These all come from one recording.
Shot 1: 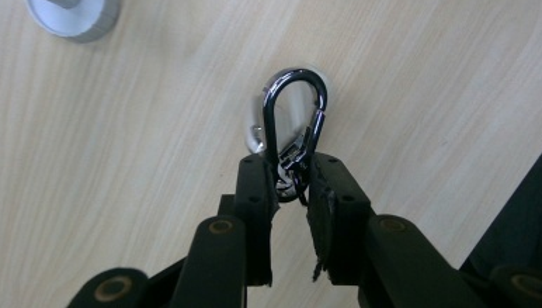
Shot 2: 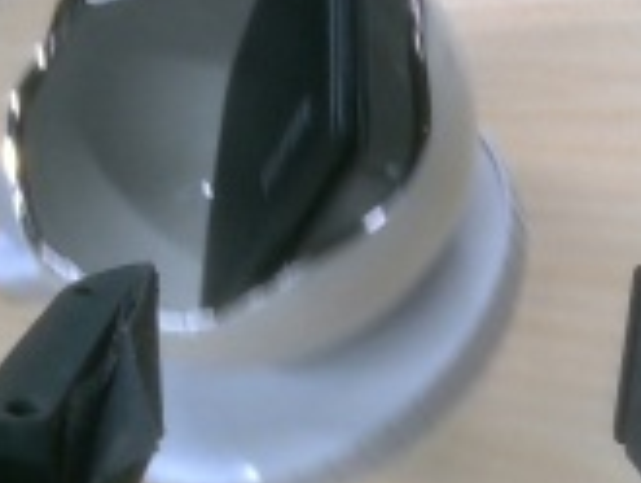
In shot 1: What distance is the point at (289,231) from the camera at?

0.227 meters

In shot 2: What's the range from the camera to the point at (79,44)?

0.266 meters

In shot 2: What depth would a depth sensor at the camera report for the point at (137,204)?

0.270 meters

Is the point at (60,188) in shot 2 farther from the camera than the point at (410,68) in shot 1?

yes

